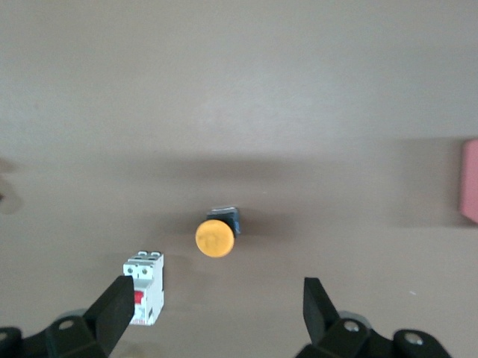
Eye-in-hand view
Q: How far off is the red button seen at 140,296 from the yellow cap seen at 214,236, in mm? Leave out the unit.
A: 114
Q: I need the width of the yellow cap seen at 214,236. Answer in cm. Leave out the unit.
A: 3.9
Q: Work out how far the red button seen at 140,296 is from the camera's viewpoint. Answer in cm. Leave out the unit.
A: 31.7
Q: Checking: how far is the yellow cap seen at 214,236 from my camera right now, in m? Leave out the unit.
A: 0.290
